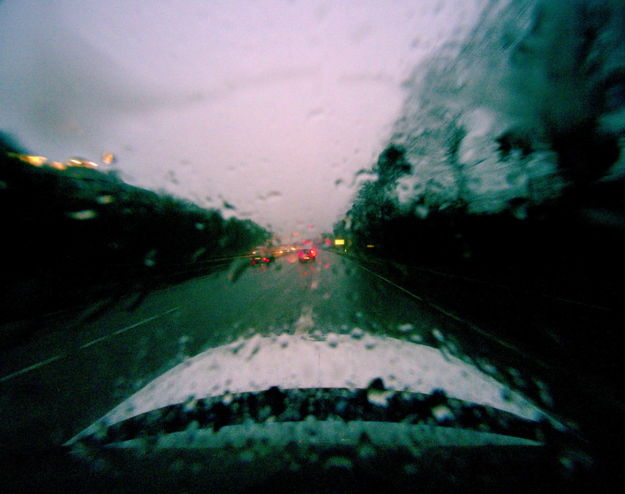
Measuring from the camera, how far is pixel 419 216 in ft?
104

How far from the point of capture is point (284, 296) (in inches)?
286

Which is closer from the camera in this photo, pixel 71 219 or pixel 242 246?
pixel 242 246

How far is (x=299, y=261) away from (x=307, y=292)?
1476cm

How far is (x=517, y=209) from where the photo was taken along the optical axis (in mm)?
12303

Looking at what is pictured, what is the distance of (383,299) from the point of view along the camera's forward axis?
22.9 feet

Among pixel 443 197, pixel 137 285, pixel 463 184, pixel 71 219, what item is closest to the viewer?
pixel 137 285

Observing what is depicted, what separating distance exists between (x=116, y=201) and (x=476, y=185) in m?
43.0

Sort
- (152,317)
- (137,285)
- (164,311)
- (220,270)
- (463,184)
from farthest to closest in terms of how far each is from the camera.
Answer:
(220,270)
(463,184)
(137,285)
(164,311)
(152,317)

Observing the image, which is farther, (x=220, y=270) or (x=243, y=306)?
(x=220, y=270)

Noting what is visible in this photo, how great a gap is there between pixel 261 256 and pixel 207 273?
4.79 m

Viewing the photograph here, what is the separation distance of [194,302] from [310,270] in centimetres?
1565

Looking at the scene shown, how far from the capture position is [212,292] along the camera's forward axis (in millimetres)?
8674

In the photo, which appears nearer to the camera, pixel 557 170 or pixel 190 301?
pixel 190 301

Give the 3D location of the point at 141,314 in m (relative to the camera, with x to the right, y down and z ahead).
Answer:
(-4.45, 1.73, 5.92)

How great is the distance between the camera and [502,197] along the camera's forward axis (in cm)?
1256

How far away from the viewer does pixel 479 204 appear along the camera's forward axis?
14752mm

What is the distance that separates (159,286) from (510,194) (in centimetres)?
1850

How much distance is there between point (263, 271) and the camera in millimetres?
20285

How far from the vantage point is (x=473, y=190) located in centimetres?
1436

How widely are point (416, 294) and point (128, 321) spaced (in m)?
7.67

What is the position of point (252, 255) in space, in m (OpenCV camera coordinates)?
(-5.58, 0.88, 20.26)

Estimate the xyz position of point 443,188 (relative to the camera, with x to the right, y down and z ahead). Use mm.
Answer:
(10225, -4521, 18877)
